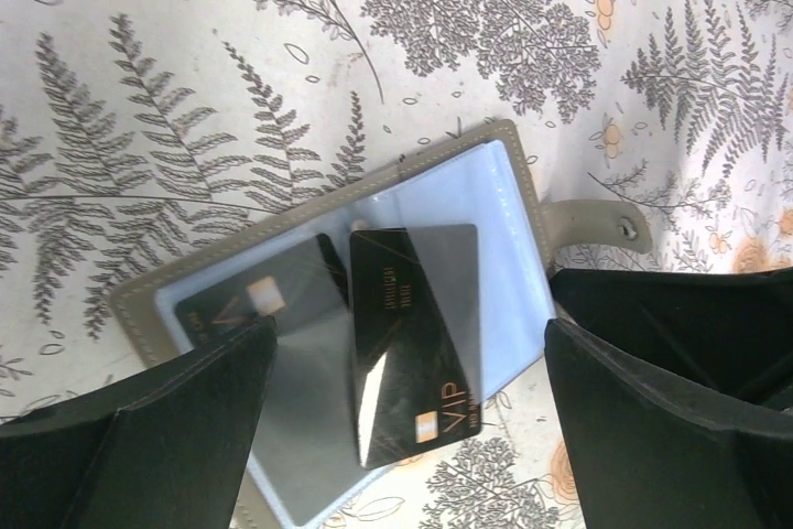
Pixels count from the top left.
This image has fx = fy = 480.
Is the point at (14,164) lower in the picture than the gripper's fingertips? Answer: Nope.
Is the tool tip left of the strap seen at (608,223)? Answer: Yep.
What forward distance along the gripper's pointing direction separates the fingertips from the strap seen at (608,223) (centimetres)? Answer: 6.3 centimetres.
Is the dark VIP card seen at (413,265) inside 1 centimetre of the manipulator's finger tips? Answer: Nope.
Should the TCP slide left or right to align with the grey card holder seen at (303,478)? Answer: Left.
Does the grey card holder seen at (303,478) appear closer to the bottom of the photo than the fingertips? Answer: Yep.
